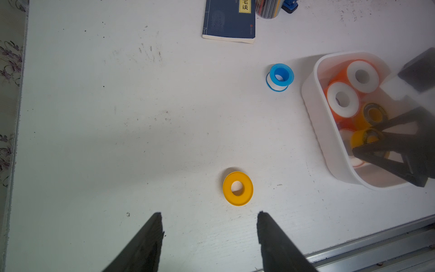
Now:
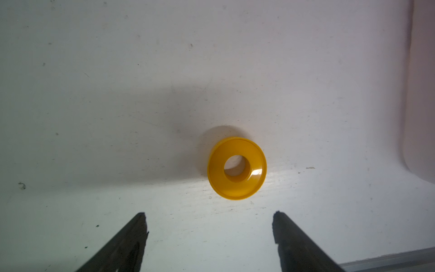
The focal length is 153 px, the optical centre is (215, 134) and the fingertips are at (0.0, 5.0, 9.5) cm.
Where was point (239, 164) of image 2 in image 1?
[239, 187]
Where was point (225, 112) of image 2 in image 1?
[227, 160]
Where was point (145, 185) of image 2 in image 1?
[190, 206]
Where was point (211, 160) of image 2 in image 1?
[224, 185]
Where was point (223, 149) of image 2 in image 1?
[229, 178]
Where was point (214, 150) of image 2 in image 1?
[224, 180]
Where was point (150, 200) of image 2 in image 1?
[193, 215]
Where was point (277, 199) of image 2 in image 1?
[264, 206]
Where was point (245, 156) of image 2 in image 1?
[241, 181]
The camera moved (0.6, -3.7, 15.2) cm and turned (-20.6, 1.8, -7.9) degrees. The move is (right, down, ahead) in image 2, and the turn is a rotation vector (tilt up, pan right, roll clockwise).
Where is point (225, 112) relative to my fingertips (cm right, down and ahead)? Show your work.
Same point in image 1: (227, 160)
Lens distortion: small
Corrected for the turn = (227, 160) rotated by (20.6, -1.8, 7.9) degrees = (222, 106)
Shift in y = 106 - 112 = -6 px, too small to triangulate
Depth ≈ 15.1 cm
Right of the camera ≈ 1.0 cm
Down from the camera ≈ -2.0 cm
From the fingertips = (right, down, depth) - fingertips = (1.0, -2.0, 15.1) - (0.0, 5.0, 9.5) = (1.0, -7.0, 5.6) cm
Between the fingers? no
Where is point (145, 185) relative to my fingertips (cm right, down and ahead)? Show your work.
Same point in image 1: (190, 206)
Lens distortion: small, but non-square pixels can throw off triangulation
Depth ≈ 15.3 cm
Right of the camera ≈ -7.0 cm
Down from the camera ≈ 4.8 cm
From the fingertips = (right, down, depth) - fingertips = (-7.0, 4.8, 15.3) - (0.0, 5.0, 9.5) = (-7.0, -0.2, 5.8) cm
Between the fingers? no
